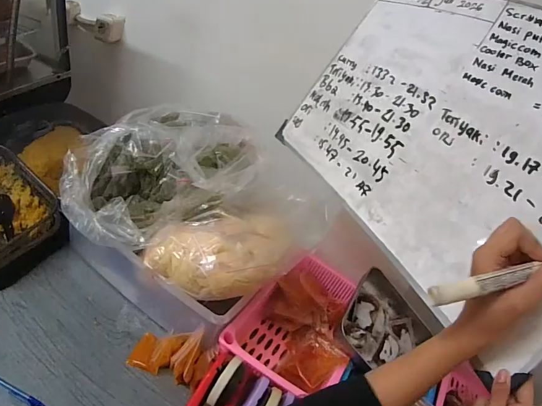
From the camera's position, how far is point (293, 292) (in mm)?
678

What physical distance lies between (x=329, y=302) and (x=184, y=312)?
0.291 meters

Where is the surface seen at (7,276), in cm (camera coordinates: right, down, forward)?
(-46.8, 11.3, 54.4)

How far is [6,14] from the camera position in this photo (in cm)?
64.0

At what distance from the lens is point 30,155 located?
2.270 ft

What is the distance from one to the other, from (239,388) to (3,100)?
86.4cm

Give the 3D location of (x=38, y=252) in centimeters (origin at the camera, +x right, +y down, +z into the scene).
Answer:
(-43.0, 7.8, 60.4)

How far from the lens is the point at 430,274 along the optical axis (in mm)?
363

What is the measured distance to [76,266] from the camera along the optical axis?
24.66 inches

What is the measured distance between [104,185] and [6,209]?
23.2 centimetres

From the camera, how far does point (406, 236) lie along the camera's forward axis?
0.408 meters

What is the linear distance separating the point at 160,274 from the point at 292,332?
0.266 meters

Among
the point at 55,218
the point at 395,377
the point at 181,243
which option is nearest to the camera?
the point at 395,377

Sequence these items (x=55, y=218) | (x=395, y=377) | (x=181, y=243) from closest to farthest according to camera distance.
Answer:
1. (x=395, y=377)
2. (x=181, y=243)
3. (x=55, y=218)

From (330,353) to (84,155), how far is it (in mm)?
520

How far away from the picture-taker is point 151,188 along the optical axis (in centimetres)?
60.4

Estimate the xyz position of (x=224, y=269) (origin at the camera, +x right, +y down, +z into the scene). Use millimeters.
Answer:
(-61, 88, 495)

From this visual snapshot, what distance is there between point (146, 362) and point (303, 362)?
25.5 centimetres

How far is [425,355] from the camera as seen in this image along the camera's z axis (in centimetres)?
26.9

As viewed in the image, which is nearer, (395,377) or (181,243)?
(395,377)

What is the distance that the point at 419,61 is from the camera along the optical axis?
50.0 centimetres
